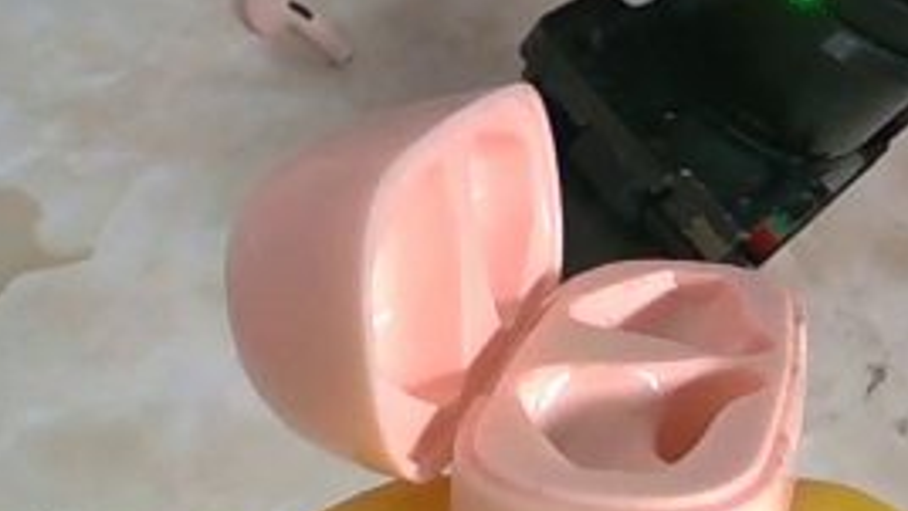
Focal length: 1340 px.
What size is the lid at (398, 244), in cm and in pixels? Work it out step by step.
Physical size ≈ 2.7 cm
Edge pixels: (289, 426), (490, 93)
Size in the image = √((490 − 289)² + (426 − 93)²) = 389 px
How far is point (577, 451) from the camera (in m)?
0.087
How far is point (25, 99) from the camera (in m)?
0.324
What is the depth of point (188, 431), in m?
0.292
